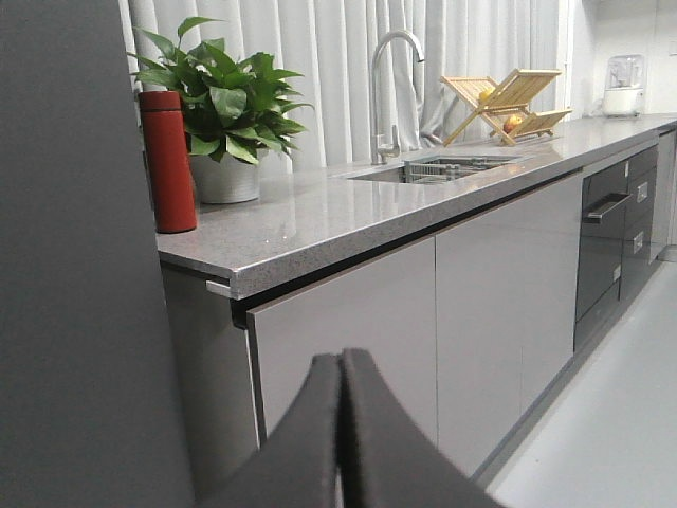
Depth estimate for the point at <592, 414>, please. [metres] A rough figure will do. 1.74 m
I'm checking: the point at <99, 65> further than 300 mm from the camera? yes
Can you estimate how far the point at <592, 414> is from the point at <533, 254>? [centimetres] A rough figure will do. 65 cm
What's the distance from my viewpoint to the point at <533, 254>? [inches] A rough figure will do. 60 in
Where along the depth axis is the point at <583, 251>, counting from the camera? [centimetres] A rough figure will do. 189 cm
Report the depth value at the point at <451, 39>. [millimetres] 2204 mm
